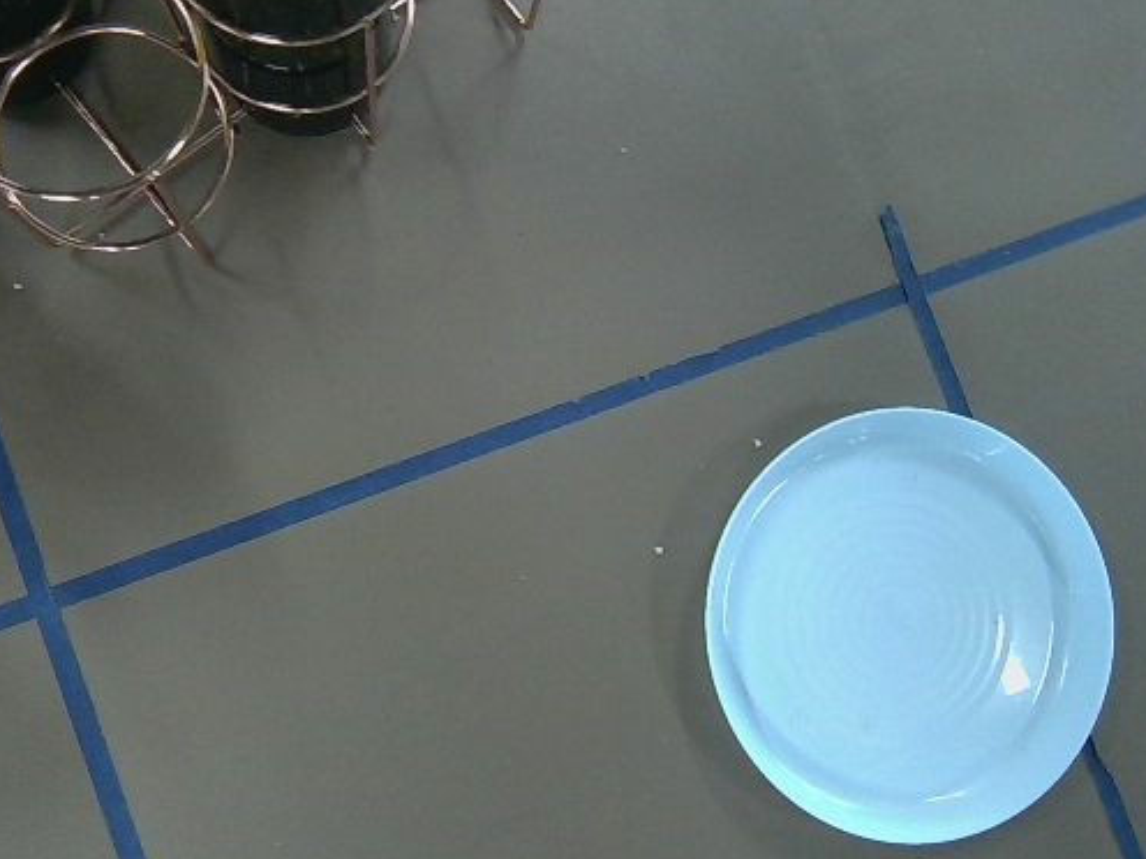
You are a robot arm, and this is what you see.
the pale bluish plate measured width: 18.1 cm
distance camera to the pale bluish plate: 47.3 cm
